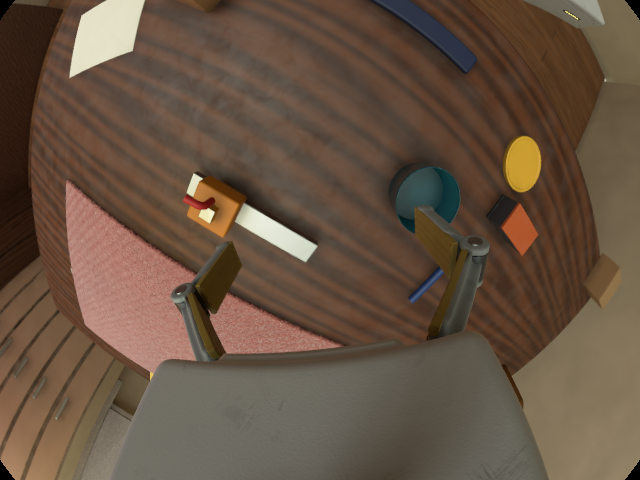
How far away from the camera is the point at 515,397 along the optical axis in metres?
0.03

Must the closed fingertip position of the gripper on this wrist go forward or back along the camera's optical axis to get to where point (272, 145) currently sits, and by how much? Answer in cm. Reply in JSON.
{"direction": "forward", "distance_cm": 13.3}

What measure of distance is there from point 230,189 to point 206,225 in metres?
0.06

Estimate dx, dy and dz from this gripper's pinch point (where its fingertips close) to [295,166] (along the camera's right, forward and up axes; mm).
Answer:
(-37, 147, 103)

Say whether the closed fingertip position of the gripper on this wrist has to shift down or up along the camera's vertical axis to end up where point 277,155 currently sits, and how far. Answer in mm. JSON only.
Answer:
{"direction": "up", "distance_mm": 119}

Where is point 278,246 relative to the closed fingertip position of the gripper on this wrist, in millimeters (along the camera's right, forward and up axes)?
(-66, 183, -11)

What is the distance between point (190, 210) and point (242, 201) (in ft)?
0.26

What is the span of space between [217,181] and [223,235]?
0.251 ft

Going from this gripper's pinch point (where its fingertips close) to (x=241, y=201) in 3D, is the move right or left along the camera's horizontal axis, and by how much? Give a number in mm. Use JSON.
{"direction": "left", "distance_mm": 107}

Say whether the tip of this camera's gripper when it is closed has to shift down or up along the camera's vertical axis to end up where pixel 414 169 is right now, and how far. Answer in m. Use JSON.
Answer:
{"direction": "up", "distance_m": 0.091}

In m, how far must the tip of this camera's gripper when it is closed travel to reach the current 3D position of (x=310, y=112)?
0.20

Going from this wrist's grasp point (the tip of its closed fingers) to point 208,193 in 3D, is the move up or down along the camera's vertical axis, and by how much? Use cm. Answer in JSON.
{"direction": "up", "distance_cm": 6.0}

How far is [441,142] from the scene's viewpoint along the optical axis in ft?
0.97

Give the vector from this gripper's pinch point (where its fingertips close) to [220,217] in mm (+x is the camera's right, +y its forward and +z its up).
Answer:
(-136, 123, 29)

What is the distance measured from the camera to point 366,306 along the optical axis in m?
0.44

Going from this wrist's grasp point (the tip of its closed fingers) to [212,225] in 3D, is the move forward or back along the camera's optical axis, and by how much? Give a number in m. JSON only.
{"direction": "forward", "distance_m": 0.128}

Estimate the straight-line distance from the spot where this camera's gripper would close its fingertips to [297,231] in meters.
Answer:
0.18

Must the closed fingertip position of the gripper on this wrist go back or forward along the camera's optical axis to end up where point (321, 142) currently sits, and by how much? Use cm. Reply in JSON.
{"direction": "forward", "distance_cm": 13.1}

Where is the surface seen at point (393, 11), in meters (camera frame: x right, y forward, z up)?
(0.100, 0.198, 0.311)

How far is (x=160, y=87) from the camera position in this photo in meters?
0.25
